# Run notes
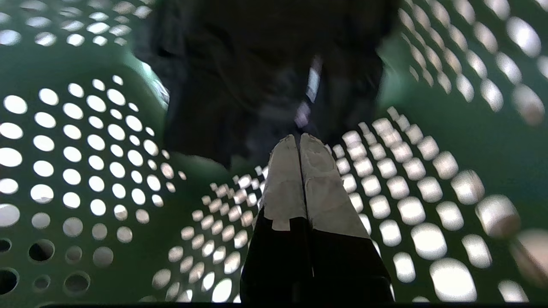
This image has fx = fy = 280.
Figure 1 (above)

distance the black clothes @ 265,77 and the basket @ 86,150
0.202 meters
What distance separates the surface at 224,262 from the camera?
0.252 meters
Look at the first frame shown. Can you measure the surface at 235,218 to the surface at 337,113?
0.162 meters
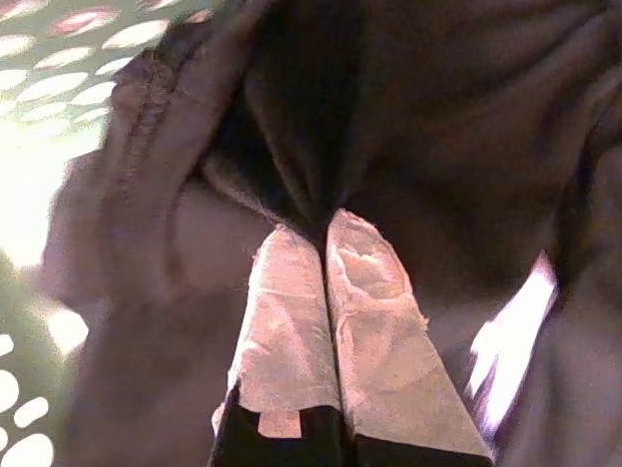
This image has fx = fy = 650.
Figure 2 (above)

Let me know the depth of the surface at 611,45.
0.205 meters
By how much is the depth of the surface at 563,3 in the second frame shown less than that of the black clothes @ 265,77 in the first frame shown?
0.087 meters
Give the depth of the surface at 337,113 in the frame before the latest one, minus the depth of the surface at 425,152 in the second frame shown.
0.107 meters
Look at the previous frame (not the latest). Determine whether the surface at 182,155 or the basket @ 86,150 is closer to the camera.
The basket @ 86,150
